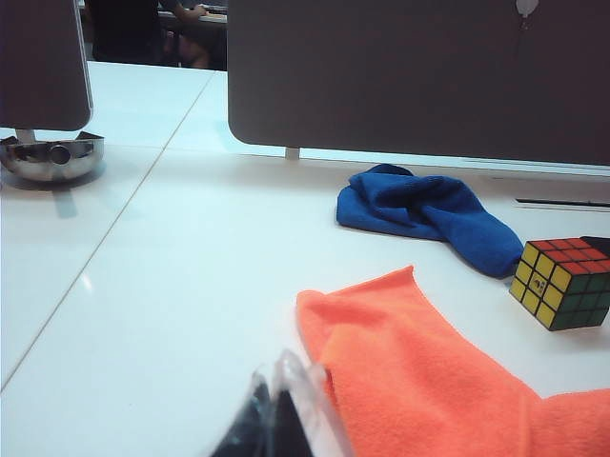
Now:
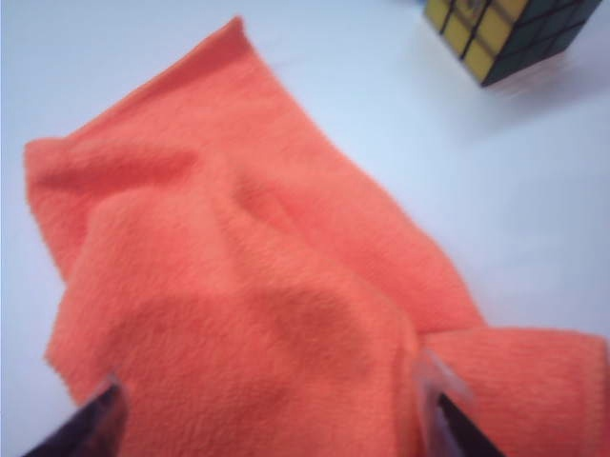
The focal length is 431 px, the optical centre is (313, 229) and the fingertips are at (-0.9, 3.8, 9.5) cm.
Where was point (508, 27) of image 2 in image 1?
[560, 295]
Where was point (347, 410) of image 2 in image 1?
[488, 419]
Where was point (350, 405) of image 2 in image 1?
[489, 420]
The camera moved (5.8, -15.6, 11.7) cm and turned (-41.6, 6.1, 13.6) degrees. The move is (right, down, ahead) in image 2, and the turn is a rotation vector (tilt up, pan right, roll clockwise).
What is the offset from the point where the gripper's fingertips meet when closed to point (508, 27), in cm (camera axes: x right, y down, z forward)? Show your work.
Match in image 1: (560, 295)
Lens distortion: small
Without the rotation = (560, 295) rotated by (41.6, -6.1, -13.6) degrees = (517, -113)
Shift in y = -113 − 27 = -140 px
Pixels from centre = -113 − 229 = -342 px
Depth = (focal length × move down − pixels from centre × move ahead) ÷ shift = (431 × (-15.6) − (-342) × 11.7) ÷ (-140) = (-6723.6 − (-4001.4)) ÷ (-140) = -2722.2 ÷ (-140) = 19.4 cm
Right of the camera = (x − centre x) × depth ÷ focal length = (508 − 313) × 19.4 ÷ 431 = 8.8 cm
Down from the camera = (y − centre y) × depth ÷ focal length = (27 − 229) × 19.4 ÷ 431 = -9.1 cm
From the fingertips = (right, down, depth) − fingertips = (8.8, -9.1, 19.4) − (-0.9, 3.8, 9.5) = (9.7, -12.9, 9.9) cm
Is that point where the fingertips would close? no
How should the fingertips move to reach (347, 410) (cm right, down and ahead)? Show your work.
Match in image 1: (488, 419)
Lens distortion: small
Without the rotation = (488, 419) rotated by (41.6, -6.1, -13.6) degrees = (434, 52)
Shift in y = 52 − 410 = -358 px
Pixels from centre = 52 − 229 = -177 px
Depth = (focal length × move down − pixels from centre × move ahead) ÷ shift = (431 × (-15.6) − (-177) × 11.7) ÷ (-358) = (-6723.6 − (-2070.9)) ÷ (-358) = -4652.7 ÷ (-358) = 13.0 cm
Right of the camera = (x − centre x) × depth ÷ focal length = (347 − 313) × 13.0 ÷ 431 = 1.0 cm
Down from the camera = (y − centre y) × depth ÷ focal length = (410 − 229) × 13.0 ÷ 431 = 5.5 cm
From the fingertips = (right, down, depth) − fingertips = (1.0, 5.5, 13.0) − (-0.9, 3.8, 9.5) = (1.9, 1.7, 3.5) cm
Is that point where the fingertips would close? no
